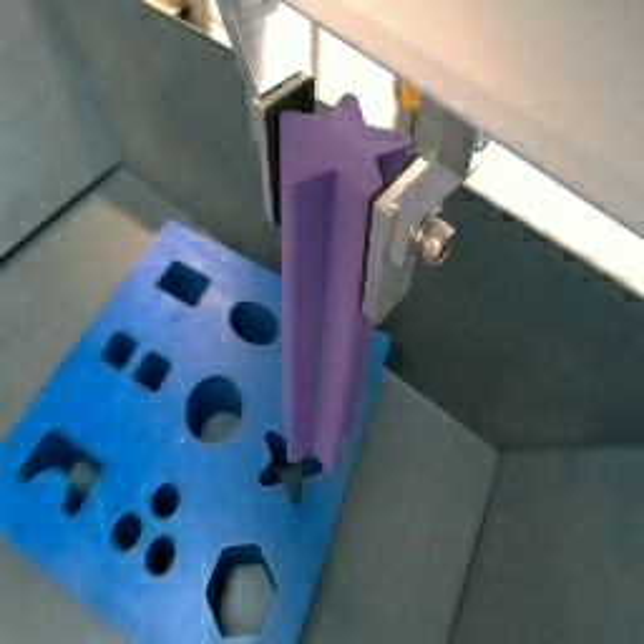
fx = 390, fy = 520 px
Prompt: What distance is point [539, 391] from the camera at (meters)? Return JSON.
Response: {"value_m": 0.313}

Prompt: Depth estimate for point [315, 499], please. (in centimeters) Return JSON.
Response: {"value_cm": 27.5}

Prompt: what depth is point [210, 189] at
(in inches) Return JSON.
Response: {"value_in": 16.6}

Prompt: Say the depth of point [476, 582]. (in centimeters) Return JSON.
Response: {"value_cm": 29.6}

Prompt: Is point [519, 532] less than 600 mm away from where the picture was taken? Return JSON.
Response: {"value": true}

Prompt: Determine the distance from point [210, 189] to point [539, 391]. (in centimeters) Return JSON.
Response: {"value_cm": 34.6}

